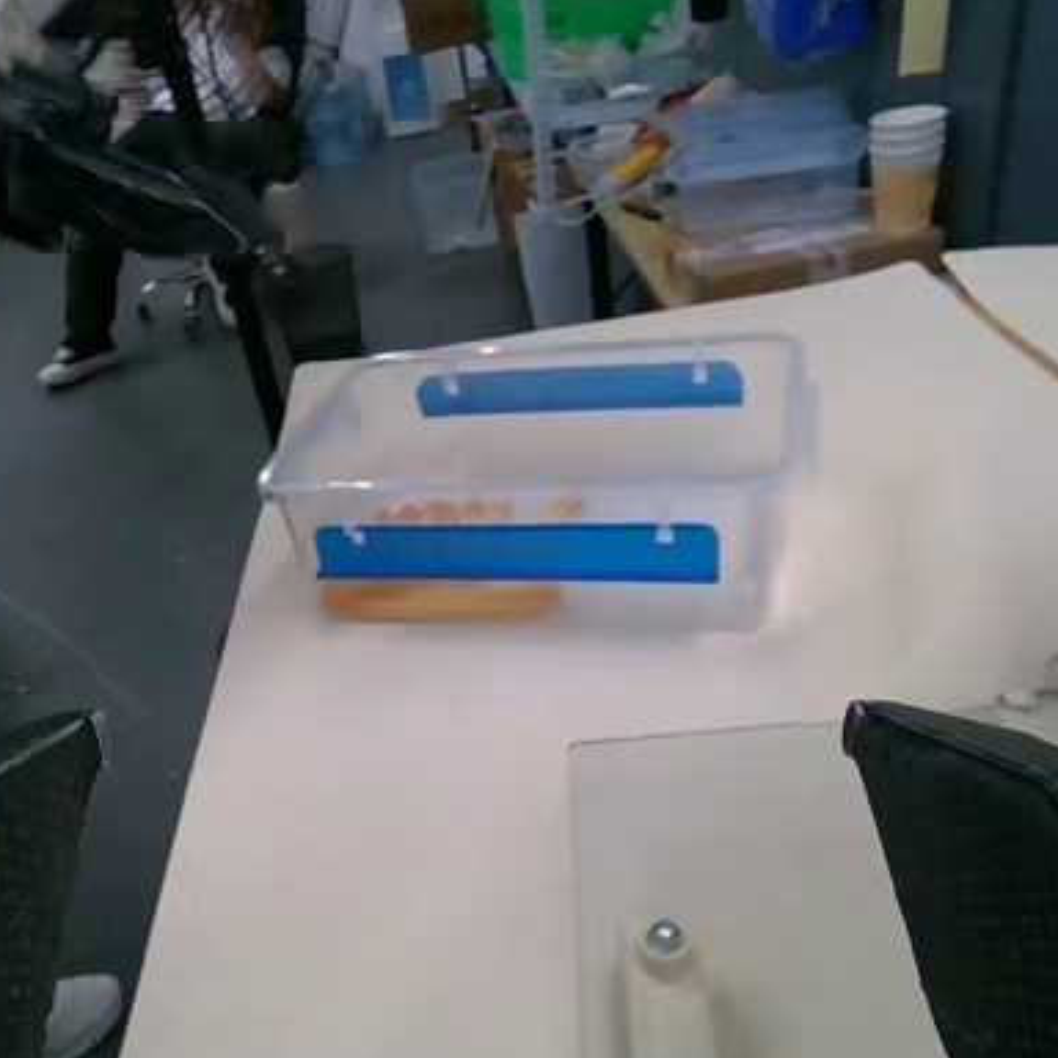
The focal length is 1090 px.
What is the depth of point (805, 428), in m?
0.39
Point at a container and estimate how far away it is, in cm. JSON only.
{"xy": [453, 513], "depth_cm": 39.3}
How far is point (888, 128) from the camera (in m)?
0.97
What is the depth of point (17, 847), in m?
0.08
